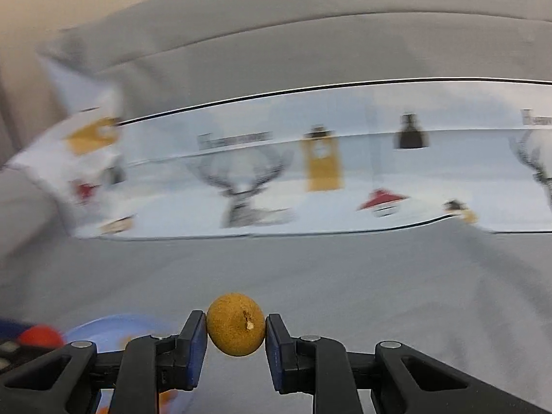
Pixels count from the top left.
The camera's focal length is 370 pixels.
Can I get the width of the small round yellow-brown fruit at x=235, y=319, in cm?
2.0 centimeters

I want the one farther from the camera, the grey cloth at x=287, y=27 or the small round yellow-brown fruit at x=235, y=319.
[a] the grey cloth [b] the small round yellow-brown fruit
a

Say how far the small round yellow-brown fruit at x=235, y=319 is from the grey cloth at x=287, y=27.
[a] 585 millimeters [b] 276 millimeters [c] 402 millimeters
a

